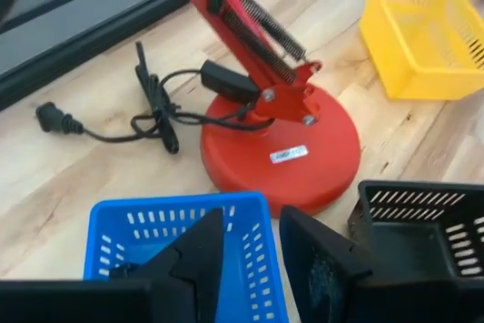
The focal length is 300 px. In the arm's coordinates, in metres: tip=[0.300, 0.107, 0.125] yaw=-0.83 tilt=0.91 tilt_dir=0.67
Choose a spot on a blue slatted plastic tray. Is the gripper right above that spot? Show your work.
Blue slatted plastic tray: at (136, 226)
Spot straight below the gripper: (226, 284)
Error right in the picture ≈ -0.067 m
Error up in the picture ≈ 0.032 m
Picture right, in the arm's axes = (cos(yaw), sin(yaw)) = (cos(-0.83), sin(-0.83)) = (0.675, -0.738)
Picture up, in the arm's axes = (-sin(yaw), cos(yaw)) = (0.738, 0.675)
Move = error right · picture right + error up · picture up = -0.067 · (0.675, -0.738) + 0.032 · (0.738, 0.675) = (-0.022, 0.071) m
Target = tip + move = (0.300, 0.107) + (-0.022, 0.071) = (0.278, 0.178) m
Length of the move = √((-0.022)² + 0.071²) = 0.074 m
Lined up (within 0.02 m)? 0.074 ≥ 0.02, so no
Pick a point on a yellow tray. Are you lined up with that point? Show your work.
Yellow tray: at (439, 54)
Spot straight below the gripper: (226, 284)
Error right in the picture ≈ 0.268 m
Error up in the picture ≈ 0.272 m
Picture right, in the arm's axes = (cos(yaw), sin(yaw)) = (cos(-0.83), sin(-0.83)) = (0.675, -0.738)
Picture up, in the arm's axes = (-sin(yaw), cos(yaw)) = (0.738, 0.675)
Move = error right · picture right + error up · picture up = 0.268 · (0.675, -0.738) + 0.272 · (0.738, 0.675) = (0.382, -0.014) m
Target = tip + move = (0.300, 0.107) + (0.382, -0.014) = (0.682, 0.093) m
Length of the move = √(0.382² + (-0.014)²) = 0.382 m
Lined up (within 0.02 m)? 0.382 ≥ 0.02, so no
